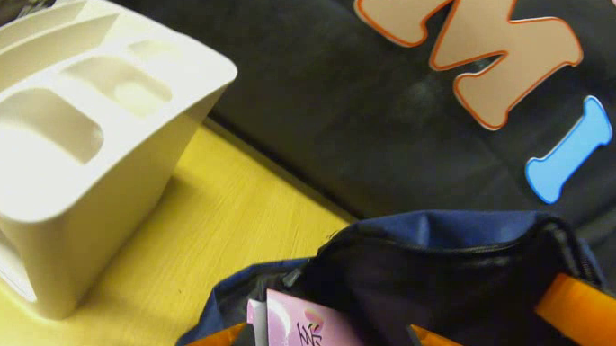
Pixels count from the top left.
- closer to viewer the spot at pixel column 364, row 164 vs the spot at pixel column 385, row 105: spot at pixel column 385, row 105
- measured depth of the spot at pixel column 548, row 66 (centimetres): 33
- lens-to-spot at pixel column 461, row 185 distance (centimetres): 50
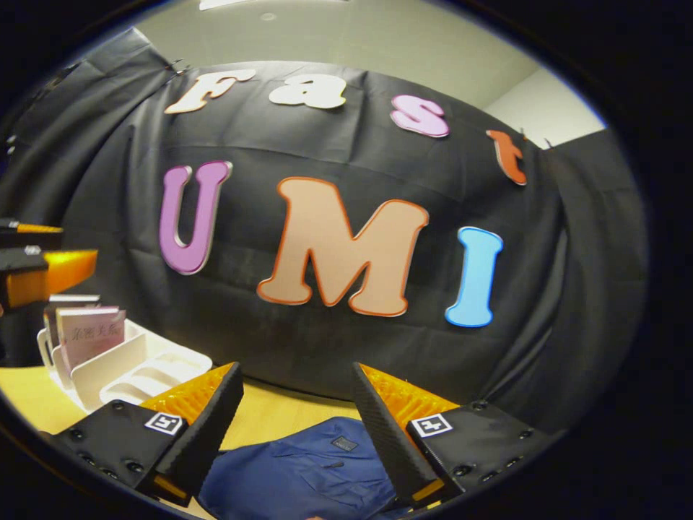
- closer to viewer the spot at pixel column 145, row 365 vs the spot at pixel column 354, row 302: spot at pixel column 145, row 365
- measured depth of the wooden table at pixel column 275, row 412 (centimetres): 46
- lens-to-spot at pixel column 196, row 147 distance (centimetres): 48
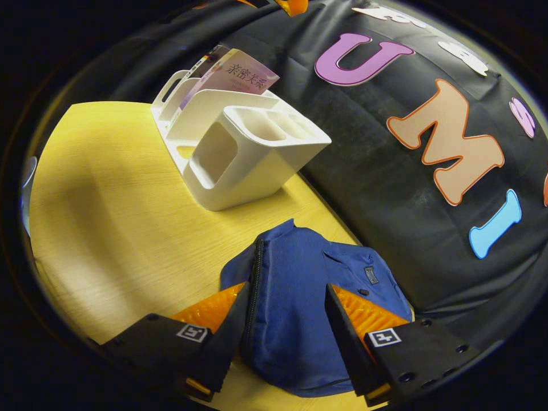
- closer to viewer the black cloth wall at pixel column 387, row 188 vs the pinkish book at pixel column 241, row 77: pinkish book
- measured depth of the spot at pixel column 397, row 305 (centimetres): 29
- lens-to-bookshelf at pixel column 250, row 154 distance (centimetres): 21
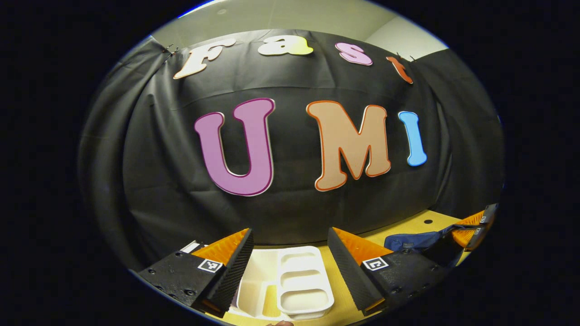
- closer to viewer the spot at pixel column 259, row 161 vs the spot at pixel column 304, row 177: spot at pixel column 259, row 161
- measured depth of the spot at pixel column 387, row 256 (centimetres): 6
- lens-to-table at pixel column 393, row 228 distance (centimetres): 51
